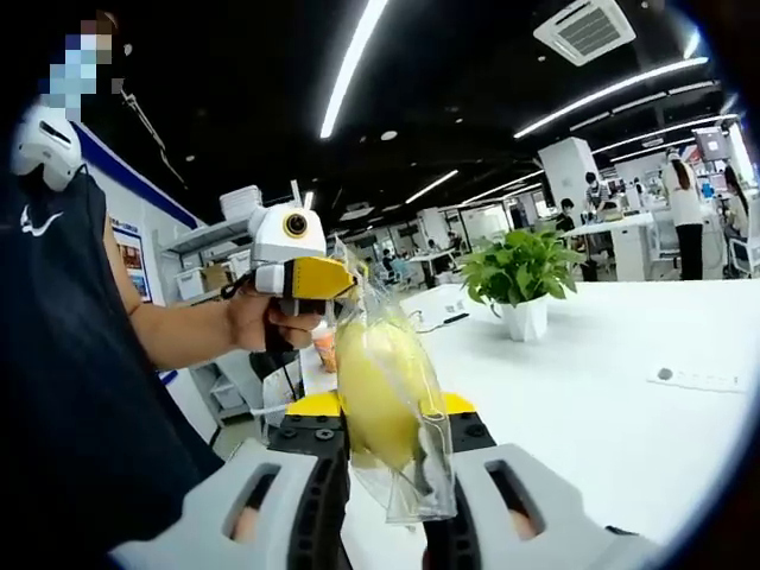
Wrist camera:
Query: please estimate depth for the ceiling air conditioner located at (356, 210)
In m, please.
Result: 5.611 meters
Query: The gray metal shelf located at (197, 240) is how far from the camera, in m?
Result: 1.896 meters
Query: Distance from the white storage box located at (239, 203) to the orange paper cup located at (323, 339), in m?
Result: 1.937 meters
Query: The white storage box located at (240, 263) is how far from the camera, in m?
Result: 1.927 meters
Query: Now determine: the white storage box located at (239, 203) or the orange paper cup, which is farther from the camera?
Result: The white storage box
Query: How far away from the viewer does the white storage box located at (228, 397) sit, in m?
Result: 2.036 meters
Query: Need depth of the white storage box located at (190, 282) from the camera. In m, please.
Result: 1.747 meters
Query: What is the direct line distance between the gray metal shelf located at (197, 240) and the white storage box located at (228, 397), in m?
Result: 1.609 meters
